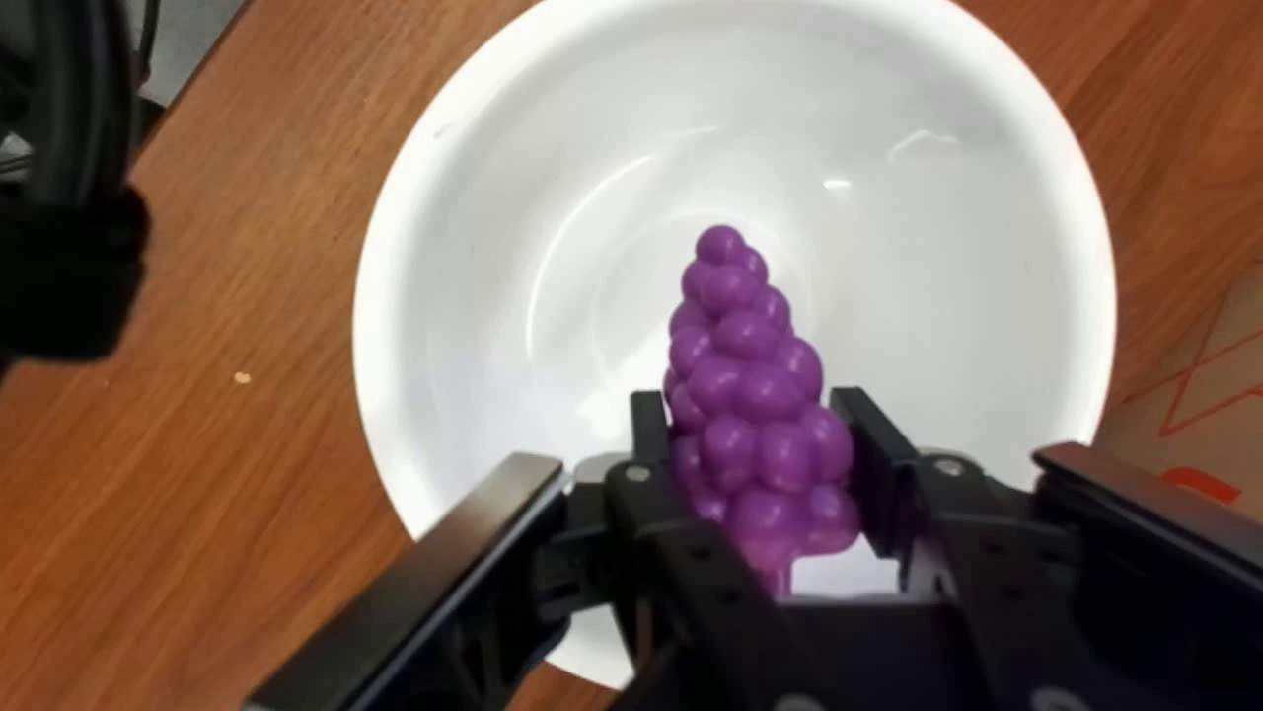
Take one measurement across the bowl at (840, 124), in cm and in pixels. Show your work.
Actual size ≈ 20.0 cm
Edge pixels: (358, 278), (1104, 218)
Size in pixels = √((1104 - 358)² + (278 - 218)²) = 748 px
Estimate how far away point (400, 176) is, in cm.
18.3
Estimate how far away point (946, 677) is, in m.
0.083
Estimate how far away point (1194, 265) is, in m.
0.260
